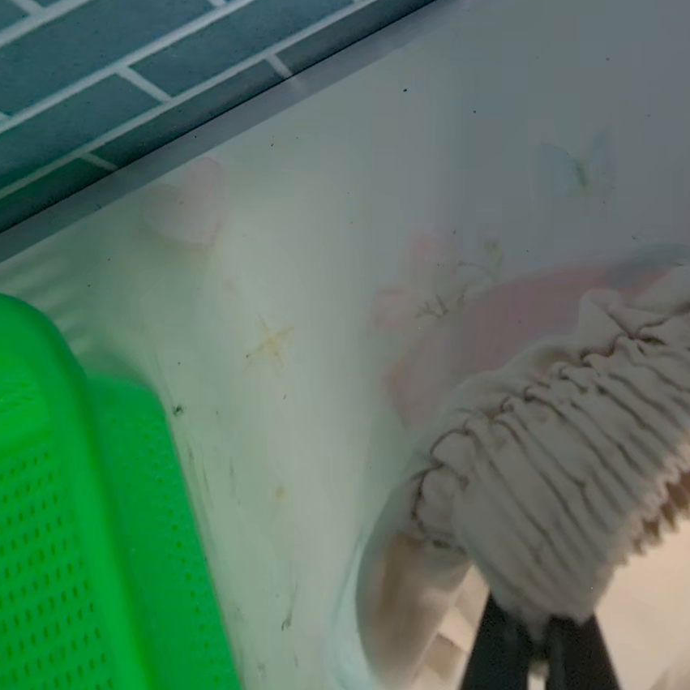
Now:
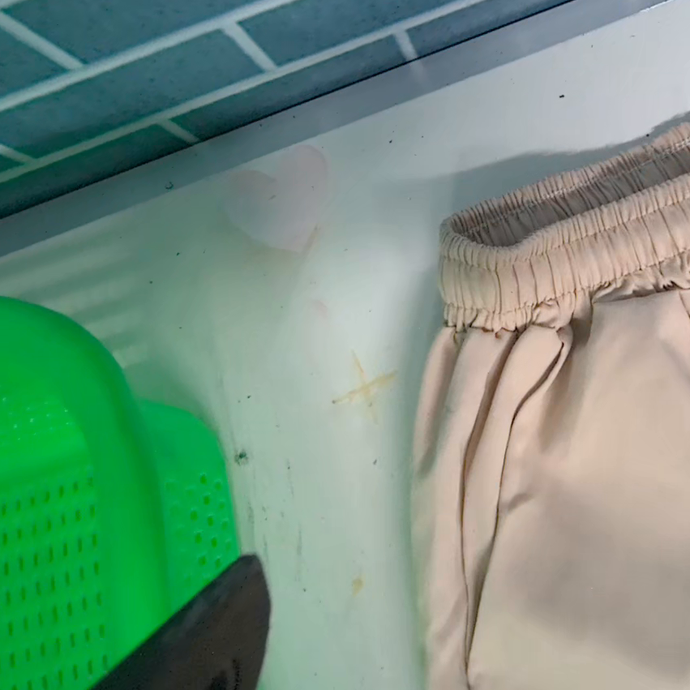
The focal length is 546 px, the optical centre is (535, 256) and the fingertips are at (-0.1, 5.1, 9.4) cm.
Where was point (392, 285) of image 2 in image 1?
[285, 258]
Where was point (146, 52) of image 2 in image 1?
[58, 99]
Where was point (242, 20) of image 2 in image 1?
[132, 64]
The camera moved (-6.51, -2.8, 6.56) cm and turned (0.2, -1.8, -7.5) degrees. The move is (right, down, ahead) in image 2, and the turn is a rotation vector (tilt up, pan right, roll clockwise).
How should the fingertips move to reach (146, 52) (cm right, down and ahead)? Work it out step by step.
In image 1: (58, 99)
Lens distortion: small
With the camera's turn undone = (58, 99) rotated by (-0.2, 1.8, 7.5) degrees = (111, 47)
Parallax in x = 111 - 146 = -35 px
Pixels from centre = 111 - 535 = -424 px
Depth = (focal length * move right - pixels from centre * move ahead) / parallax = (546 * (-6.51) - (-424) * 6.56) / (-35) = (-3554.46 - (-2781.44)) / (-35) = -773.02 / (-35) = 22.1 cm
Right of the camera: about -15.7 cm
Down from the camera: about -7.8 cm
Offset = (right, down, depth) - fingertips = (-15.7, -7.8, 22.1) - (-0.1, 5.1, 9.4) = (-15.6, -12.9, 12.7) cm
Between the fingers? no
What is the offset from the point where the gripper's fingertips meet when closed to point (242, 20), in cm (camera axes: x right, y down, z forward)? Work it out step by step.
In image 1: (132, 64)
Lens distortion: small
With the camera's turn undone = (132, 64) rotated by (-0.2, 1.8, 7.5) degrees = (186, 22)
Parallax in x = 186 - 242 = -56 px
Pixels from centre = 186 - 535 = -349 px
Depth = (focal length * move right - pixels from centre * move ahead) / parallax = (546 * (-6.51) - (-349) * 6.56) / (-56) = (-3554.46 - (-2289.44)) / (-56) = -1265.02 / (-56) = 22.6 cm
Right of the camera: about -12.2 cm
Down from the camera: about -9.1 cm
Offset = (right, down, depth) - fingertips = (-12.2, -9.1, 22.6) - (-0.1, 5.1, 9.4) = (-12.1, -14.2, 13.2) cm
Between the fingers? no
